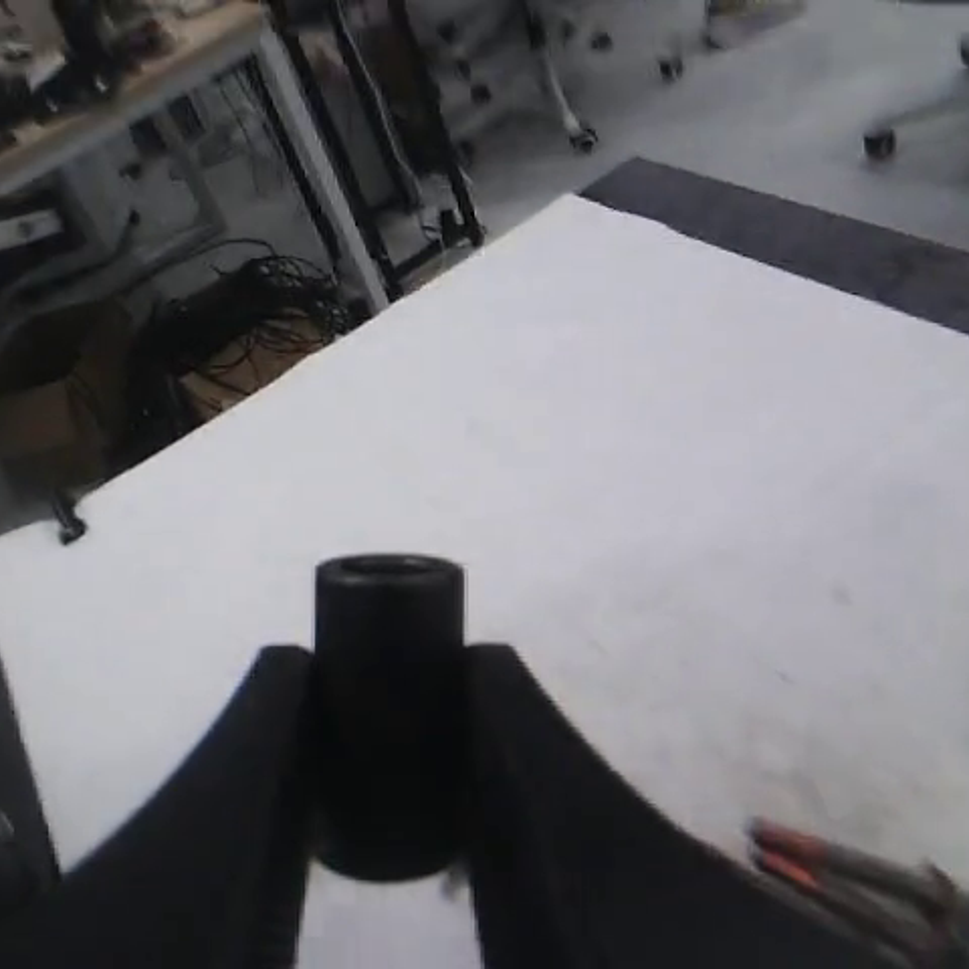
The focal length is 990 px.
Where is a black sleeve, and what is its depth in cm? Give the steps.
Pixel: (388, 669)
Edges: (388, 554), (388, 881)
Size in the image = 881 − 554 = 327 px
True size ≈ 3.5 cm
Depth = focal length × true size / size in the image = 990 × 3.5 / 327 = 10.6 cm
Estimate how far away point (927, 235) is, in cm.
178.0
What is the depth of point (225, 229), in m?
2.943
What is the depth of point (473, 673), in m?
0.107
